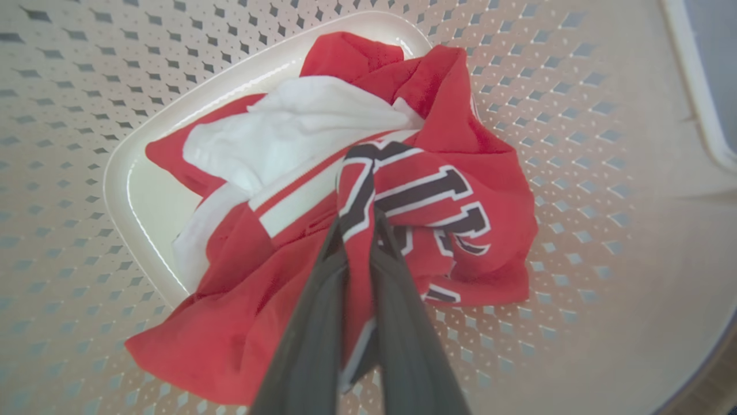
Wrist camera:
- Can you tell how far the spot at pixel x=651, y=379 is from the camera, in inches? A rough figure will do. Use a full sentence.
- In this image, the depth of the spot at pixel x=651, y=379 is roughly 4 inches.
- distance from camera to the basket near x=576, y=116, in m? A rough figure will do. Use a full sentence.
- The depth of the basket near x=576, y=116 is 0.14 metres.
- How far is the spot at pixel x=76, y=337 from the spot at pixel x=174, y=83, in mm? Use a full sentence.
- The spot at pixel x=174, y=83 lies at a distance from the spot at pixel x=76, y=337 of about 151 millimetres.
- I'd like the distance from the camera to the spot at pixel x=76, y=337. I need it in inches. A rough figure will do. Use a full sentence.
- Along the camera's viewing axis, the spot at pixel x=76, y=337 is 5 inches out.
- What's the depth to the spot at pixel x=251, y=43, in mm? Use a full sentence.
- The distance from the camera to the spot at pixel x=251, y=43 is 176 millimetres.
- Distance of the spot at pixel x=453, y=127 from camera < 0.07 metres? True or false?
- False.
